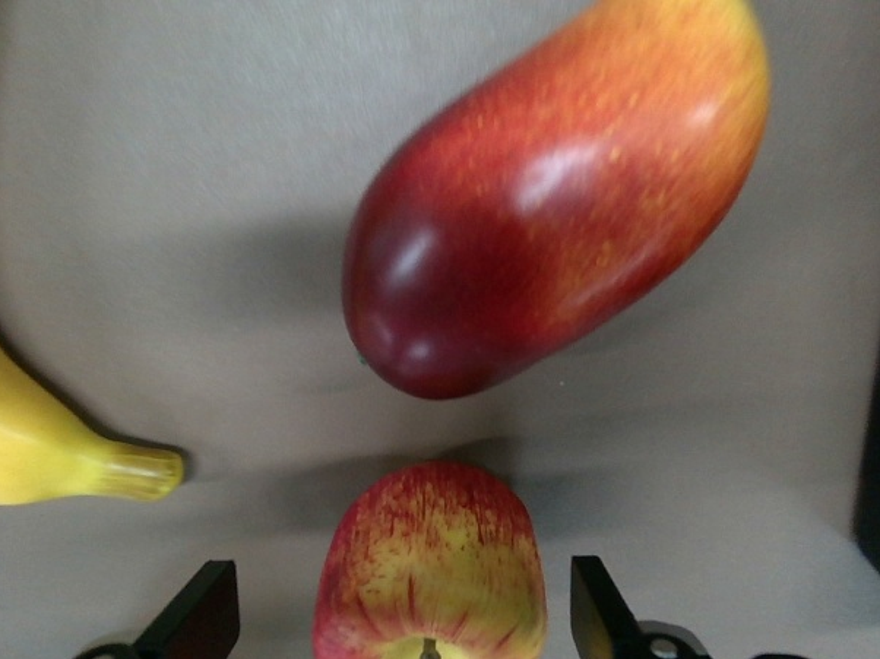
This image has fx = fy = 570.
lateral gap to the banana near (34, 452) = 12 centimetres to the left
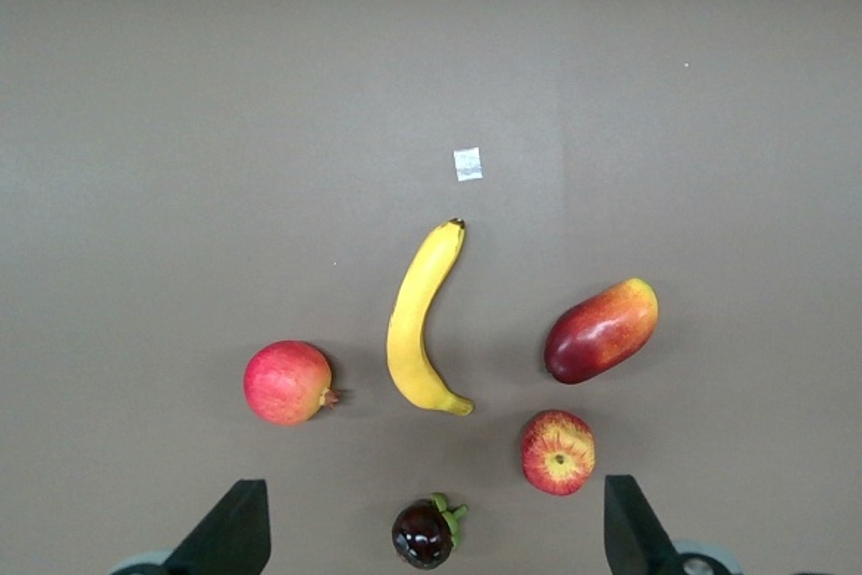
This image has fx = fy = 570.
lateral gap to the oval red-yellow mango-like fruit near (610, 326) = 13 centimetres to the right
